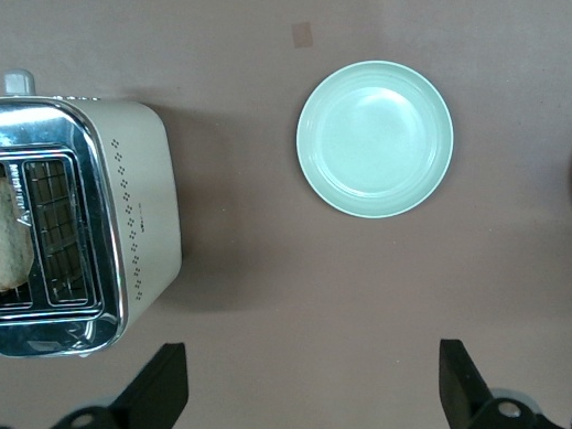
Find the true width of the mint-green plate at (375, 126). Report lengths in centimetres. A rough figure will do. 20 centimetres
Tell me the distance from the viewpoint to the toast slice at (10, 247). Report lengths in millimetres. 388 millimetres
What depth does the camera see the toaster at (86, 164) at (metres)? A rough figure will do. 0.38 metres
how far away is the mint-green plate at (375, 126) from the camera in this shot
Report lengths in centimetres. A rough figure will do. 56 centimetres
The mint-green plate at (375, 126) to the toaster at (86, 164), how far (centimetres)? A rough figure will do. 33 centimetres
